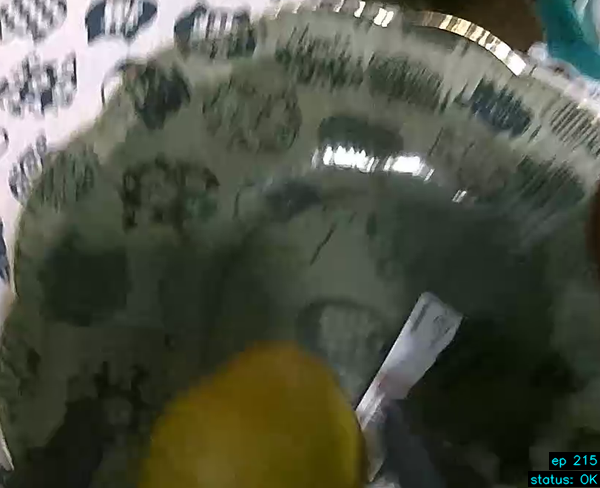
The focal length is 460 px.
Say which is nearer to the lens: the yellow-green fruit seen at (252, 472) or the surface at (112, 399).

the yellow-green fruit seen at (252, 472)

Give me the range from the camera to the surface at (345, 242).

18.5 centimetres

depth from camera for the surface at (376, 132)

20.4 centimetres

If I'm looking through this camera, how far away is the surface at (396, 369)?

16.5 centimetres

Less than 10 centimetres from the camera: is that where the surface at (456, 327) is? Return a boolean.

false

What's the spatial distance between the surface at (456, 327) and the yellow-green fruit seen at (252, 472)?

11.2 centimetres

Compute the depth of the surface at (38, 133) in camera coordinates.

17.5 centimetres

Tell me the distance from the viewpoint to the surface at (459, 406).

16.3 centimetres

